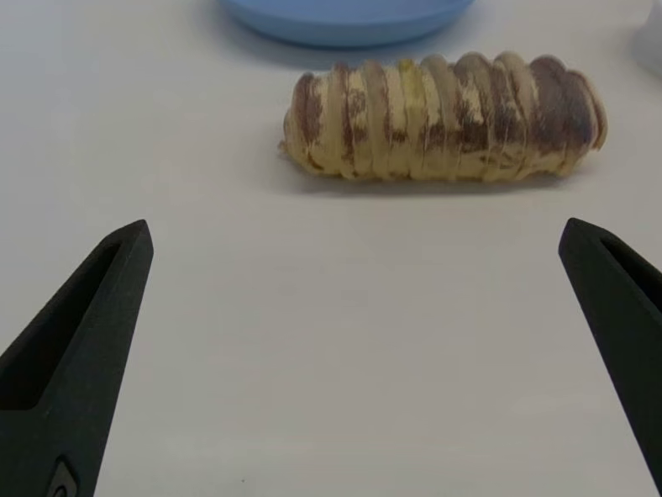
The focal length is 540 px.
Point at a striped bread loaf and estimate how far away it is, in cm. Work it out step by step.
Pixel: (444, 118)
Opposite edges: (284, 117), (606, 117)
Span in the image = 606 - 284 = 322 px
Physical span ≈ 15.1 cm
Distance from the camera = focal length × physical span / span in the image = 540 × 15.1 / 322 = 25.3 cm
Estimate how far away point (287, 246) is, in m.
0.233
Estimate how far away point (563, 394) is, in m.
0.184
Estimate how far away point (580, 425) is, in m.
0.176
